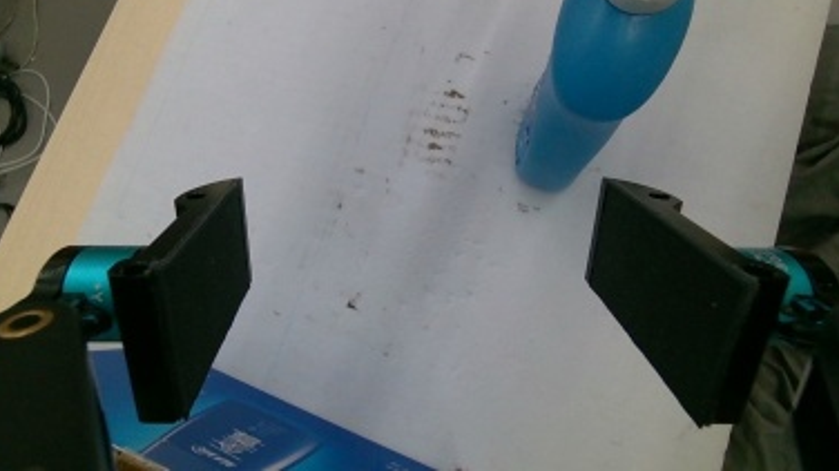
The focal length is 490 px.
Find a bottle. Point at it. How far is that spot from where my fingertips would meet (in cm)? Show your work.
Where the fingertips would meet: at (420, 211), depth ≈ 11.2 cm
Bottle: at (625, 16), depth ≈ 19.3 cm
Ahead = object depth - fingertip depth = 19.3 - 11.2 = 8.1 cm
Right of the fingertips ≈ 9.0 cm
Down from the fingertips ≈ -7.7 cm
Total distance = √(ahead² + right² + down²) = √(8.1² + 9.0² + (-7.7)²) = 14.3 cm
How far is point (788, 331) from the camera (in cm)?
7.0
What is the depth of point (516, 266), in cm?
34.6
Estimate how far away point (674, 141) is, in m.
0.35
